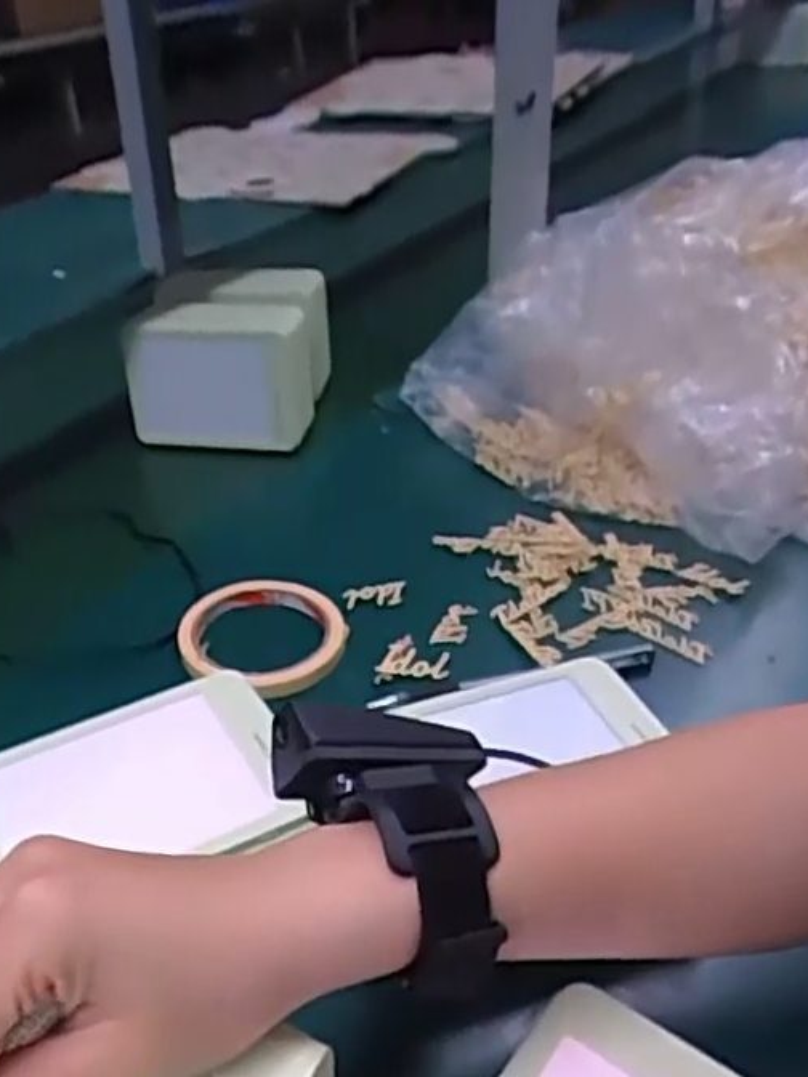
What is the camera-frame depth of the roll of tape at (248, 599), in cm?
58.8
